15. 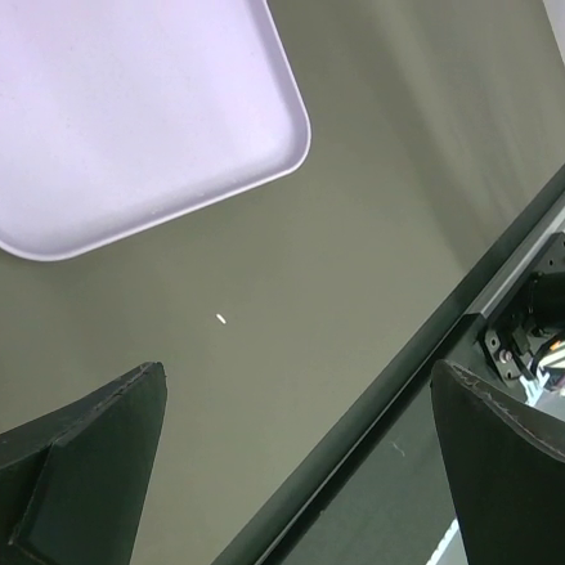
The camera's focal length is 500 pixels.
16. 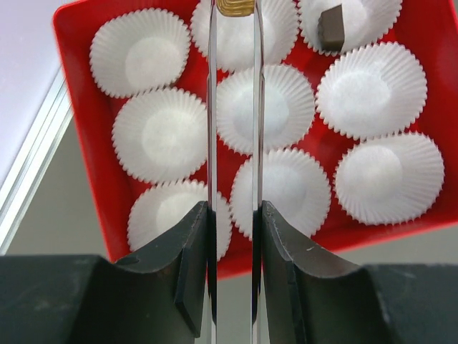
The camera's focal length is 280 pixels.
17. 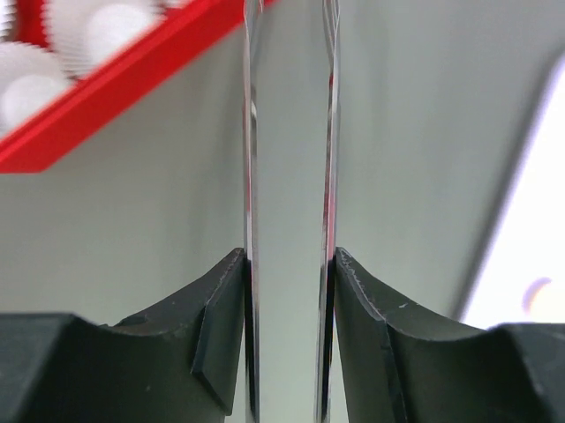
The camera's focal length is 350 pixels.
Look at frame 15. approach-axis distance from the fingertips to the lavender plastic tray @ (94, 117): 17.7 cm
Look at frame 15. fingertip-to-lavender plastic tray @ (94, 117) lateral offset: 11.3 cm left
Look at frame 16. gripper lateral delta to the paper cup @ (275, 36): 3.0 cm right
